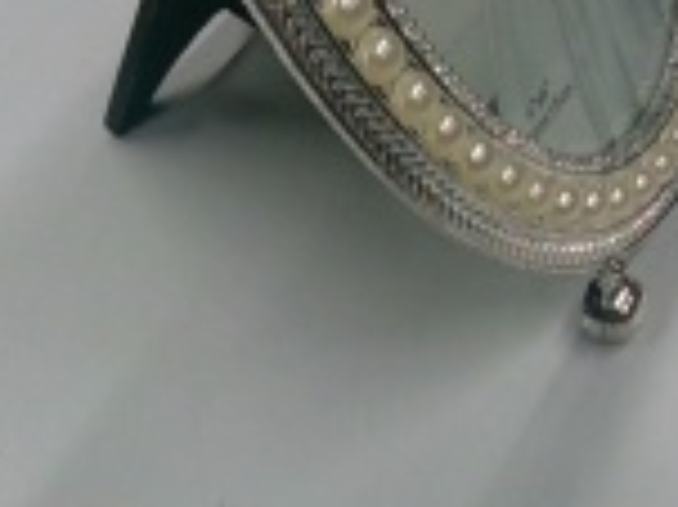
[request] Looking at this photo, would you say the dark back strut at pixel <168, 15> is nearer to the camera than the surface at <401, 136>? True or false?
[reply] false
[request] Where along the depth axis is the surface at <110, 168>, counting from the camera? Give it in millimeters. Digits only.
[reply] 227
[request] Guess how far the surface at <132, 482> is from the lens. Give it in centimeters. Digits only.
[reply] 17.1
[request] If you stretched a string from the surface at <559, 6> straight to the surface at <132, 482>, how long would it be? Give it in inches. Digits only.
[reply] 4.3
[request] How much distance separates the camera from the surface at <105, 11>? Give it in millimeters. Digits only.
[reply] 270
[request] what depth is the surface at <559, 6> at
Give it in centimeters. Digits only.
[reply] 16.4
